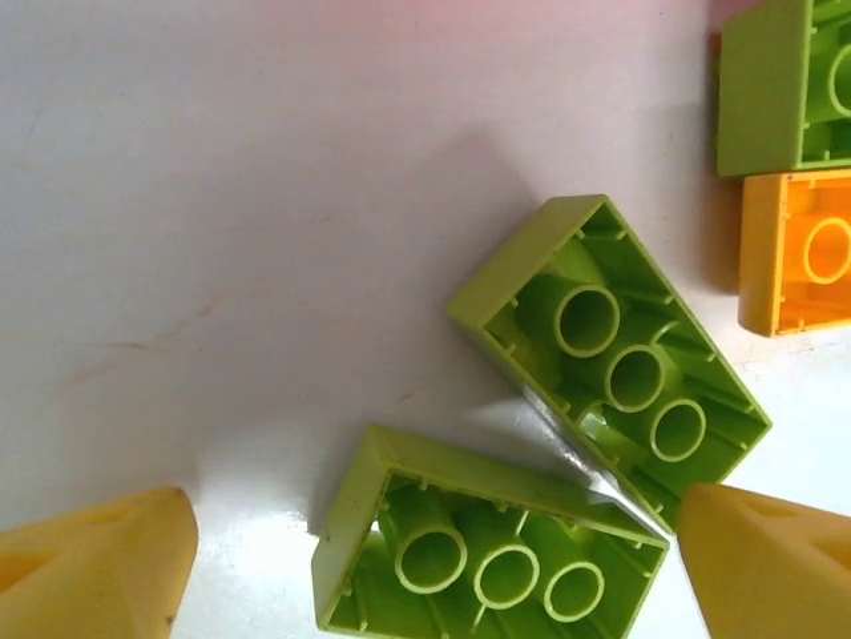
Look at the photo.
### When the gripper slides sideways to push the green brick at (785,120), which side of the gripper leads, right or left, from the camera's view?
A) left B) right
B)

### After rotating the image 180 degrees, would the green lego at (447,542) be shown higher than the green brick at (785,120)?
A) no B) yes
B)

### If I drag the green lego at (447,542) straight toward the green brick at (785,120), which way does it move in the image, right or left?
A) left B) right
B)

